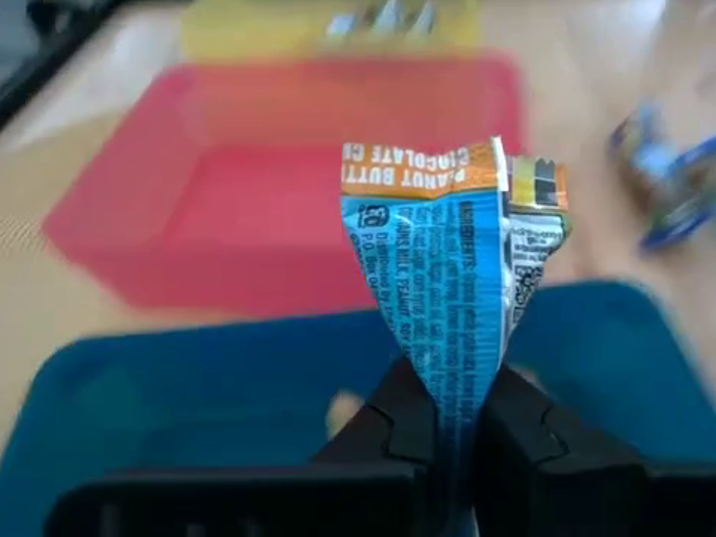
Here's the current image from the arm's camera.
Need the farther of point column 439, row 433 and point column 287, row 422 from the camera.
point column 287, row 422
How far away does the blue tray seen at column 136, row 403 sit from the point where this was shot? I need it in centimetres. Number only.
23.3
What depth would a depth sensor at the camera report for point column 533, row 172? I need it in centimetres. Number only.
7.6
Is point column 448, row 297 further back in the scene than point column 330, row 285? Answer yes or no.
No
How far away does point column 57, row 373 sit from the point where this was shot? I need it in centimetres. Number only.
19.8
What's the depth of point column 223, row 221 in this frame? I need it in centimetres. Number only.
34.6
What's the length of the vector from point column 287, row 422 to the blue tray seen at column 136, row 403? I need it in centimetres. Number only.
7.1
What's the distance between point column 330, row 285 and point column 223, row 221? I need it in centimetres. Number only.
13.2
